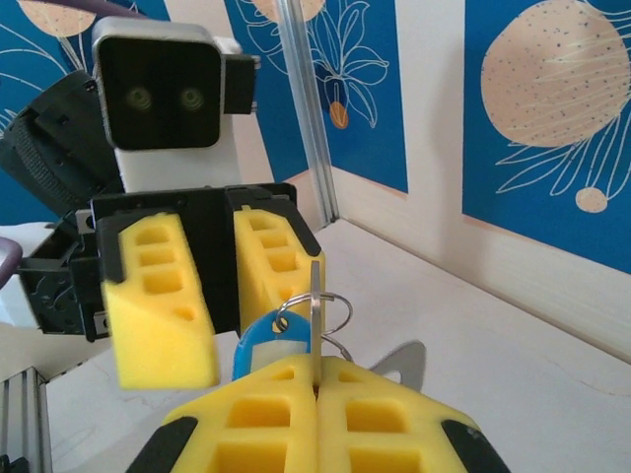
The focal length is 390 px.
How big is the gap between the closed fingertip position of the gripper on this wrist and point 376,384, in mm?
22

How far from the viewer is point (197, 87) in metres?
0.147

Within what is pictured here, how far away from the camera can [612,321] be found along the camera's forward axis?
0.528m

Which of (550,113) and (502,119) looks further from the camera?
(502,119)

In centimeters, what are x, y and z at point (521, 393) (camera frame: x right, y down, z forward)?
(27.8, 21.1, 51.5)

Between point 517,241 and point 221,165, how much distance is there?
55.8cm

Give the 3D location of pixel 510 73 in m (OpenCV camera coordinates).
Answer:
(0.252, -0.210, 0.493)

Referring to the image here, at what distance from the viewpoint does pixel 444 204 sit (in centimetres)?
69.3

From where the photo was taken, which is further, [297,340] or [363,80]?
[363,80]

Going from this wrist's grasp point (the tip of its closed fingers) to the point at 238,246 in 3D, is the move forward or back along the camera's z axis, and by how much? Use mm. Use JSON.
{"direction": "forward", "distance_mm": 53}

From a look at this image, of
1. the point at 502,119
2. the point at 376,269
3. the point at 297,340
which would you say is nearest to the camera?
the point at 297,340

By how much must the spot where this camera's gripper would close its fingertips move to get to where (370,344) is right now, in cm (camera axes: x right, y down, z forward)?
(9.1, 14.3, 54.1)

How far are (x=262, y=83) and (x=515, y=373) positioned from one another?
700 millimetres

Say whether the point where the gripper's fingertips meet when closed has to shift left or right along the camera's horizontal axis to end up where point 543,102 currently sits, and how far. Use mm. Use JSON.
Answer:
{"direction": "right", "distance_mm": 284}

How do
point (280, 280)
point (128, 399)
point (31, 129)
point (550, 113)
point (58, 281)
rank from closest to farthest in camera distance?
point (280, 280) → point (31, 129) → point (58, 281) → point (550, 113) → point (128, 399)

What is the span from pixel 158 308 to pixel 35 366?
0.845m

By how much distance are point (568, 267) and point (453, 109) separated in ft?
0.934

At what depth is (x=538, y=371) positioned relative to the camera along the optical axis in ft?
1.761

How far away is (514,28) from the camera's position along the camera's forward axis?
1.525 feet

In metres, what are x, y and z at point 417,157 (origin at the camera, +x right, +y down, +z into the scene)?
(0.187, -0.142, 0.694)

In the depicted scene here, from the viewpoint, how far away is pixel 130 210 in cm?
14.8

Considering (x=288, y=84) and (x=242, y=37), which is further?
(x=288, y=84)

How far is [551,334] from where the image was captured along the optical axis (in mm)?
580

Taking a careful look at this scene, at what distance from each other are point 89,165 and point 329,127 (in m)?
0.720

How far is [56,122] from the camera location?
19.5 centimetres

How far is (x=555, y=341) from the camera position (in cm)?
56.9

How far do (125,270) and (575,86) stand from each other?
51.6cm
